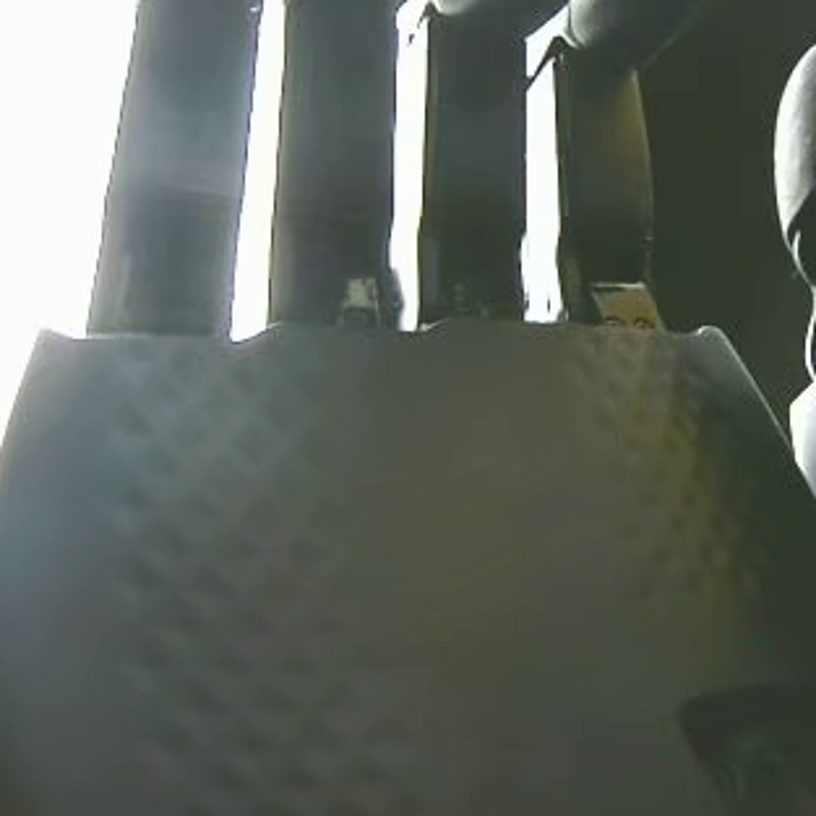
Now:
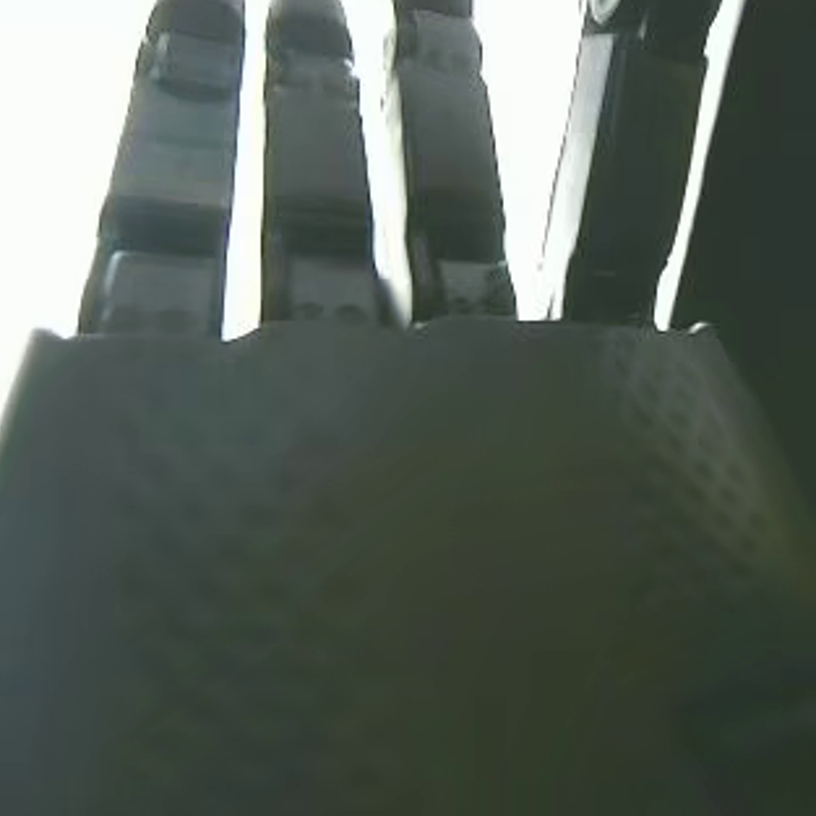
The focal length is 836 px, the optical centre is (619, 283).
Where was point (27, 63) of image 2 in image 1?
out of view
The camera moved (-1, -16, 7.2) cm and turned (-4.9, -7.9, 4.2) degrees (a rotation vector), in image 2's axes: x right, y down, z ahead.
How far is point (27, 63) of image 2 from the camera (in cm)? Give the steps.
In image 1: out of view, so can't triangulate
Estimated depth ≈ 32.9 cm
